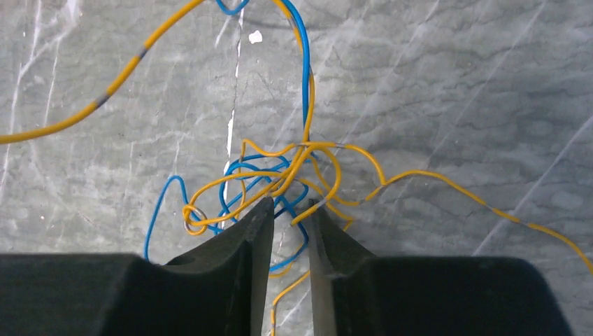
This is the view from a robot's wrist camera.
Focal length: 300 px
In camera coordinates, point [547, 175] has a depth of 12.1cm.
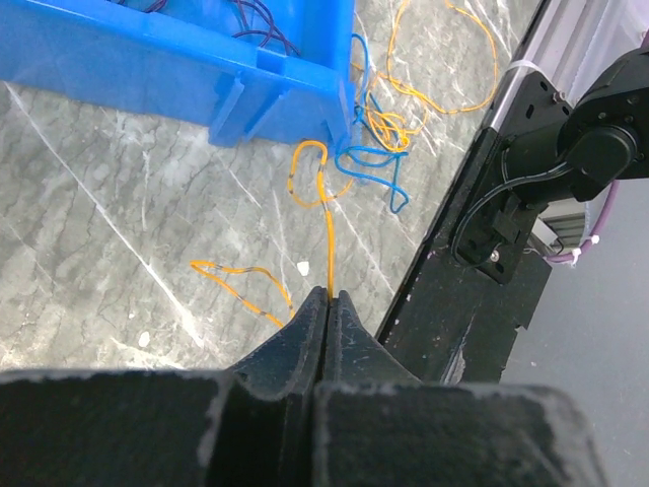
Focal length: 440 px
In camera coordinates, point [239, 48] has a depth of 17.7cm.
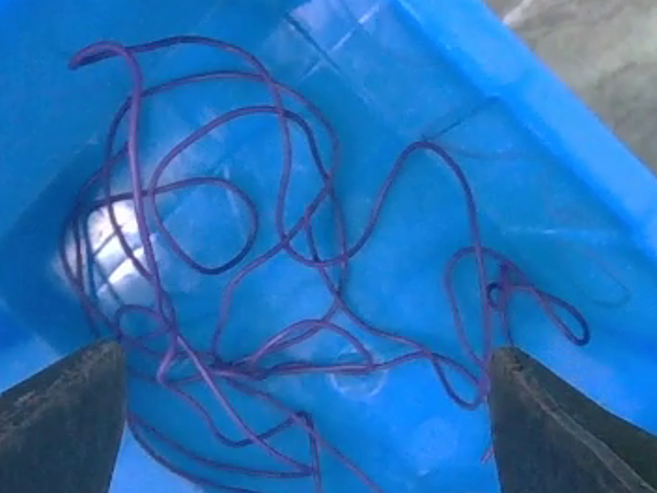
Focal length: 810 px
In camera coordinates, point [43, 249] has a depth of 25.0cm.
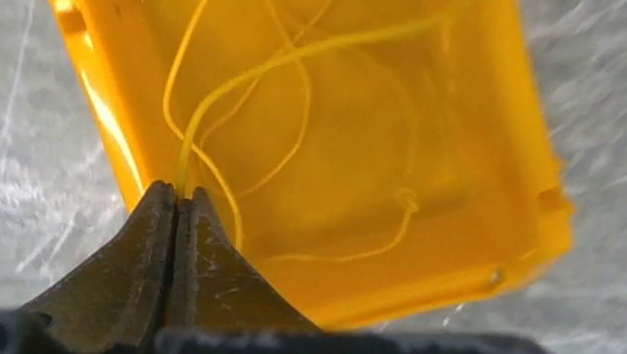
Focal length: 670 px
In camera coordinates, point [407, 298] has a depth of 24.7cm.
